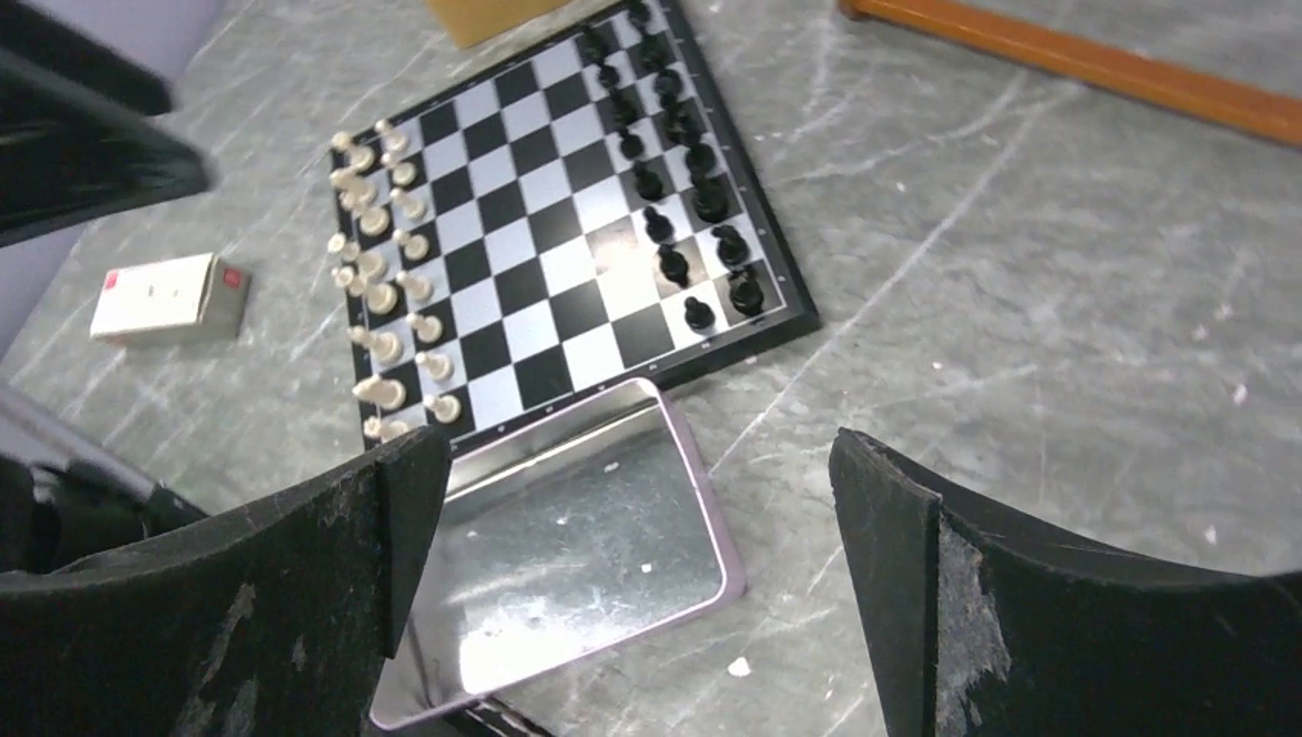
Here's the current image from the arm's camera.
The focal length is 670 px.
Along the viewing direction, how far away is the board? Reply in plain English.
The picture puts the board at a depth of 40.1 cm.
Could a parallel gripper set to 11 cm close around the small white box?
yes
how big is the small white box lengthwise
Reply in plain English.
Lengthwise, the small white box comes in at around 11.5 cm.
